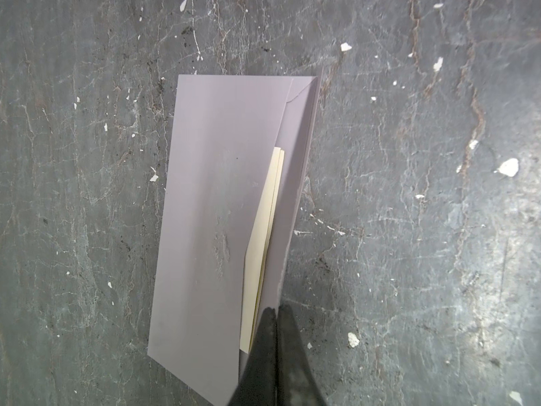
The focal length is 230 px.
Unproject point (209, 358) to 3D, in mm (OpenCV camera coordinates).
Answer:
(-45, 108, 177)

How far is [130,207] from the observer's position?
0.205 m

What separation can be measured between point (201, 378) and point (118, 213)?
0.485ft

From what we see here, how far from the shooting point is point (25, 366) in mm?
302

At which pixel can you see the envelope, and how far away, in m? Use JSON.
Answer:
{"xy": [216, 193], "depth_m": 0.165}

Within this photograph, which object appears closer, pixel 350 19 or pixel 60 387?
pixel 350 19

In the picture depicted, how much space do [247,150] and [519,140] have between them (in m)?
0.138

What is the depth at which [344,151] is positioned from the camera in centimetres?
12.7

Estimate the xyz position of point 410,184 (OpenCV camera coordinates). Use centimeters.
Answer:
(7.3, -0.9, 11.5)

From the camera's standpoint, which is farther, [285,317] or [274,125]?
[274,125]

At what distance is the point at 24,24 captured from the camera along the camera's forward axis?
0.264m

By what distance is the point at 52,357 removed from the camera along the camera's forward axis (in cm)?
27.3

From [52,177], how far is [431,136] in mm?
350

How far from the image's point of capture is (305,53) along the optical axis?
132 millimetres

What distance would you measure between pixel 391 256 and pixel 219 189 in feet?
0.379

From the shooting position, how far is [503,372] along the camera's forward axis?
0.105m

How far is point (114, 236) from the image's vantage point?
0.709 ft

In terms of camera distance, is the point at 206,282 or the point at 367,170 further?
the point at 206,282
